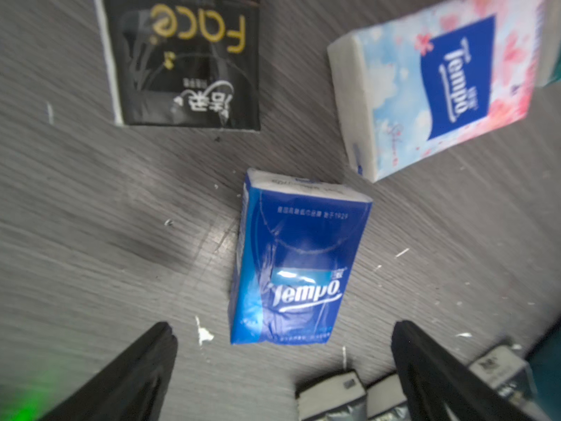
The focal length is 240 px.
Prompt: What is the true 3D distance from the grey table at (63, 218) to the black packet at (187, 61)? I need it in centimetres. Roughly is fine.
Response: 8 cm

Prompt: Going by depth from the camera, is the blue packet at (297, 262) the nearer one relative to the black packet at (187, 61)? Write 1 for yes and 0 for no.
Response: 0

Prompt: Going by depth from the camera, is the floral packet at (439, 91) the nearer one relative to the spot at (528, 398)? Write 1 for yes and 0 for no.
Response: 1

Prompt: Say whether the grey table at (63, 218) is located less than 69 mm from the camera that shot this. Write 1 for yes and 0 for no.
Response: 0

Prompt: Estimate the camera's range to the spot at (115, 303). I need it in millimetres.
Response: 118 mm

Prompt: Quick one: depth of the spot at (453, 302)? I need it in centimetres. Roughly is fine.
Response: 18 cm

